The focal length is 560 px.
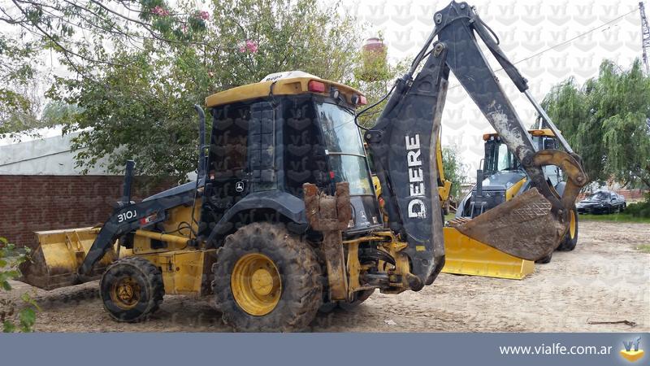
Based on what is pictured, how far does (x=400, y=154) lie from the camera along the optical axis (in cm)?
577

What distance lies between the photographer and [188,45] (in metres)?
8.35

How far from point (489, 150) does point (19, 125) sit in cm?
1223

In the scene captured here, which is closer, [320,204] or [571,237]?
[320,204]

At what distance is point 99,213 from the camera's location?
14422 mm

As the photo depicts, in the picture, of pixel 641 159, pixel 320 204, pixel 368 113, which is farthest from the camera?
pixel 641 159

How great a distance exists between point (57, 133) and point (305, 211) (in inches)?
469

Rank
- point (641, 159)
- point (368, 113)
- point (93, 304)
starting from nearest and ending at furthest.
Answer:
point (93, 304) → point (368, 113) → point (641, 159)

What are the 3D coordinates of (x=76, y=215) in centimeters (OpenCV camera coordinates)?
(-617, 80, 1390)

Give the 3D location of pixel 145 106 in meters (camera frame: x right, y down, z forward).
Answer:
(-3.87, -1.64, 12.09)

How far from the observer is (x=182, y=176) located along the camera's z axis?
521 inches

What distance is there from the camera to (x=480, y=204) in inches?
459

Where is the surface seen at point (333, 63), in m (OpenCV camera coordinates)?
(0.23, -3.18, 14.84)

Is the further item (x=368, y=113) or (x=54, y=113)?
(x=54, y=113)

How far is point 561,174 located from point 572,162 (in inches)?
414

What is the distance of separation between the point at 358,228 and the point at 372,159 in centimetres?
82

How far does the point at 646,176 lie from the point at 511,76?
22.5 m

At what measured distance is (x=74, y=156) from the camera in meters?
13.9

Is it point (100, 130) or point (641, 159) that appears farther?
point (641, 159)

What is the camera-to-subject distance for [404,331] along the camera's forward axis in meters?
6.00

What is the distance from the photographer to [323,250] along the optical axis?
5234 mm

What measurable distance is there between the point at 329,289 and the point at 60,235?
4.02 m

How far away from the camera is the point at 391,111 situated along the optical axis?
5.86 meters
